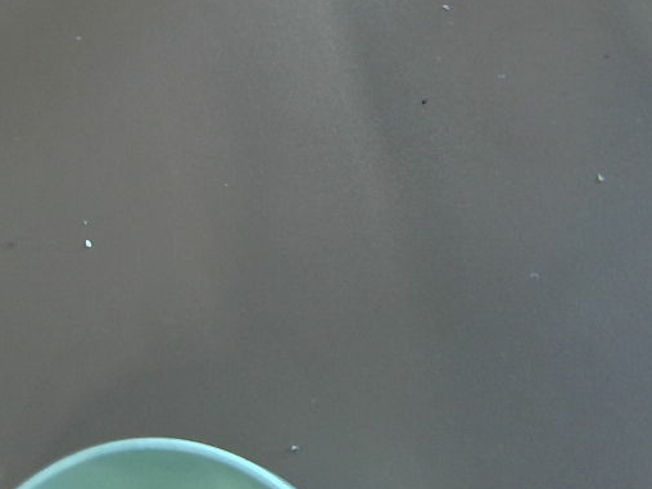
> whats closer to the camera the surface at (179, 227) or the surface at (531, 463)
The surface at (531, 463)
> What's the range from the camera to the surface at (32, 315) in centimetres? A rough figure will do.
24cm
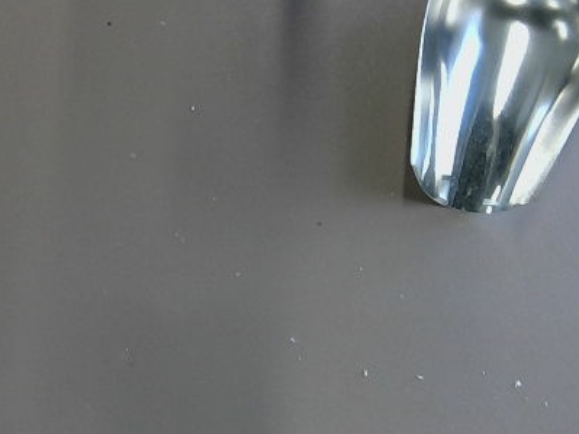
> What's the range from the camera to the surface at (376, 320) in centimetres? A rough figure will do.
36cm
